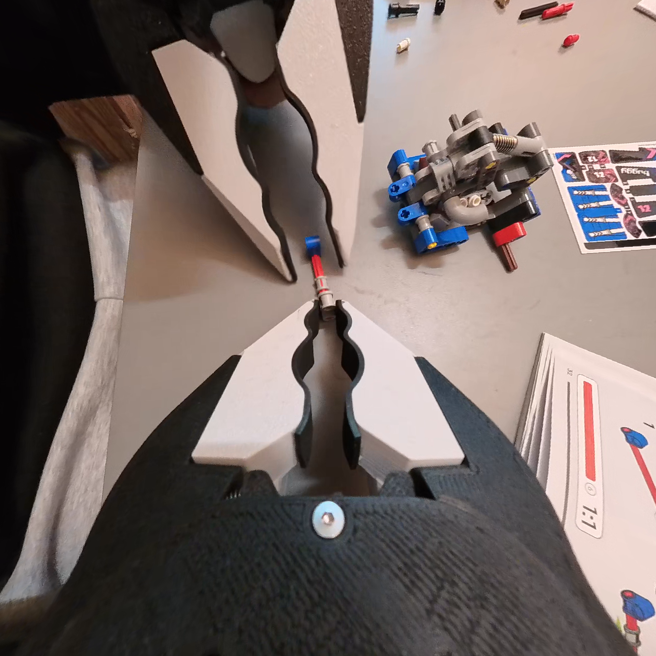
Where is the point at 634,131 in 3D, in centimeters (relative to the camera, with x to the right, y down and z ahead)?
(21.0, -13.5, 18.9)

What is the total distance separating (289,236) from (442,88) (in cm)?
16.3

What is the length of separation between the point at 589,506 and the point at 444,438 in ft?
0.319

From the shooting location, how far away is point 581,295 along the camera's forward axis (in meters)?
0.157

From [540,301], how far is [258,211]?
0.528 feet

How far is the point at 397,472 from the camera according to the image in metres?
0.060

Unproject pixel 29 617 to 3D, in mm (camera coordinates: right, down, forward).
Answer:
(-187, 181, 172)

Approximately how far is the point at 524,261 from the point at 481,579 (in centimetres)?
17.1

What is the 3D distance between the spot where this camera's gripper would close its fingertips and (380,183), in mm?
91

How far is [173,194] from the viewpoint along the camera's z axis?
0.584ft

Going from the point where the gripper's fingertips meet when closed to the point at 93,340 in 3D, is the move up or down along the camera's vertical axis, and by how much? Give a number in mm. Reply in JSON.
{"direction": "down", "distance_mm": 23}

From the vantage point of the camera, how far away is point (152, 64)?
10.1cm

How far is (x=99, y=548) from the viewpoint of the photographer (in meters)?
0.049

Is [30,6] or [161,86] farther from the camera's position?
[30,6]

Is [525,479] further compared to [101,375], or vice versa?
[101,375]

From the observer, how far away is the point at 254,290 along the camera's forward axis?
160mm

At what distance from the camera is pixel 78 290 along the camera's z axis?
197 millimetres

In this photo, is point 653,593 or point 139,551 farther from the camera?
point 653,593

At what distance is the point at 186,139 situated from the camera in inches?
4.48

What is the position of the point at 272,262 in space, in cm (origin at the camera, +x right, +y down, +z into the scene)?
(-3.1, -3.6, 15.2)

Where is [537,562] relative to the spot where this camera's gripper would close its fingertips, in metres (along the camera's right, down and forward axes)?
(0.036, 0.055, -0.105)

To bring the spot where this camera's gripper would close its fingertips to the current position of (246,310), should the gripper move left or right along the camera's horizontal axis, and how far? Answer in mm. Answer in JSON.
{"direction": "left", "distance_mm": 46}

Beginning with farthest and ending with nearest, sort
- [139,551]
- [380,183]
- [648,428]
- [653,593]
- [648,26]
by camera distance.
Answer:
[648,26] → [380,183] → [648,428] → [653,593] → [139,551]

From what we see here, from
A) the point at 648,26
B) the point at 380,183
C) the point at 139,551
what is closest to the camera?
the point at 139,551

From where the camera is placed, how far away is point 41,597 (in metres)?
0.174

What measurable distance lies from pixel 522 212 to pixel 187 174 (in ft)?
0.673

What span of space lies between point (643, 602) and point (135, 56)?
0.888 feet
